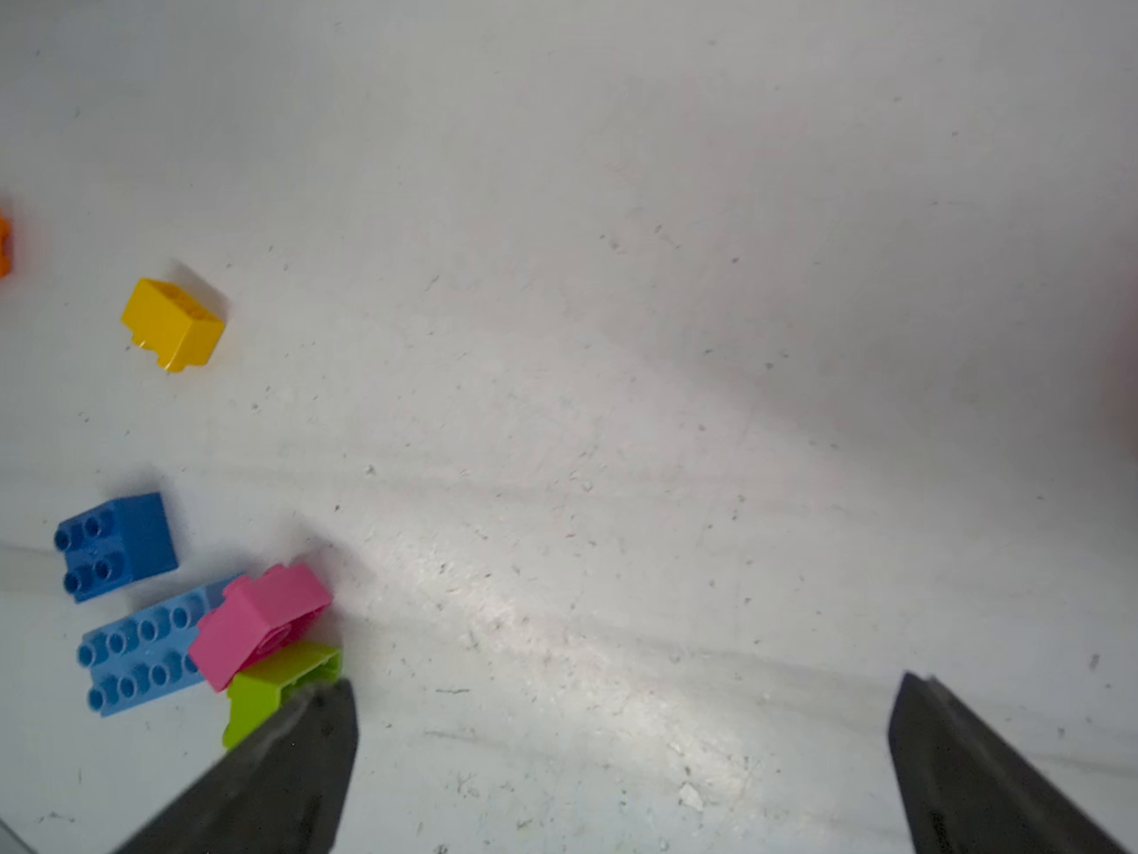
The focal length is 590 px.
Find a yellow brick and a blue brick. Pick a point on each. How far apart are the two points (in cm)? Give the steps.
Yellow brick: pixel (171, 327), depth ≈ 23.1 cm
Blue brick: pixel (130, 653), depth ≈ 22.7 cm
Difference in the image plane ≈ 11.8 cm
Depth difference = 23.1 - 22.7 = 0.4 cm
Total distance = √(difference in the image plane² + depth difference²) = √(11.8² + 0.4²) = 11.8 cm
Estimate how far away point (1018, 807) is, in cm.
6.8
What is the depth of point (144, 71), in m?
0.256
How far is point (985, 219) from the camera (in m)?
0.182
